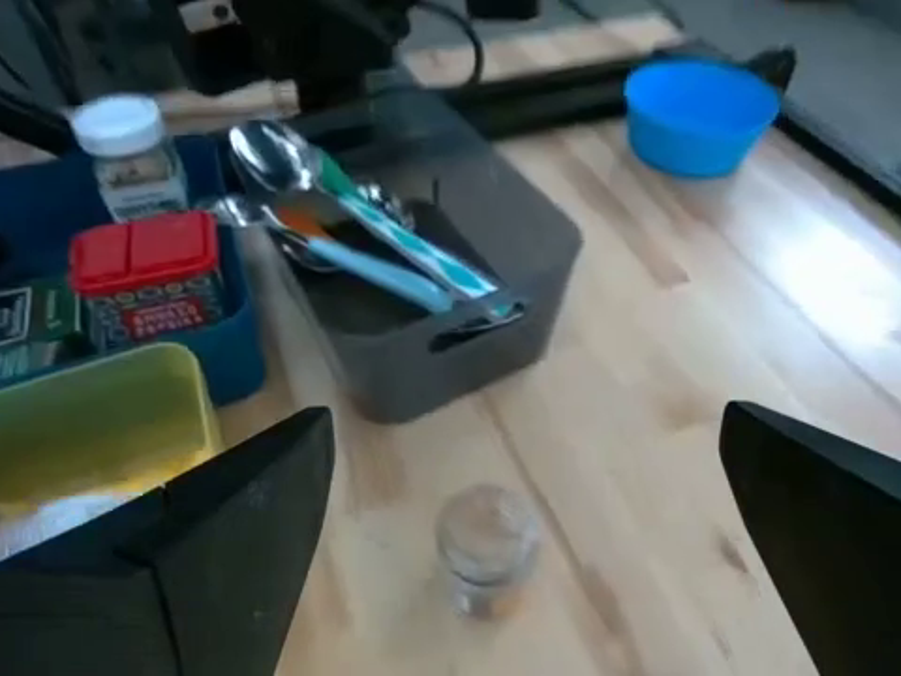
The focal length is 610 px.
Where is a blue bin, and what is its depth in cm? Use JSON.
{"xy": [702, 106], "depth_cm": 52.0}
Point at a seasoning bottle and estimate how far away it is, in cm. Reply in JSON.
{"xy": [119, 128], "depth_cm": 33.1}
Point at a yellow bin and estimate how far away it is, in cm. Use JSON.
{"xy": [98, 429], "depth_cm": 29.3}
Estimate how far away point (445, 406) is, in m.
0.34
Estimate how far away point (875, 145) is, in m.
2.07
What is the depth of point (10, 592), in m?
0.04
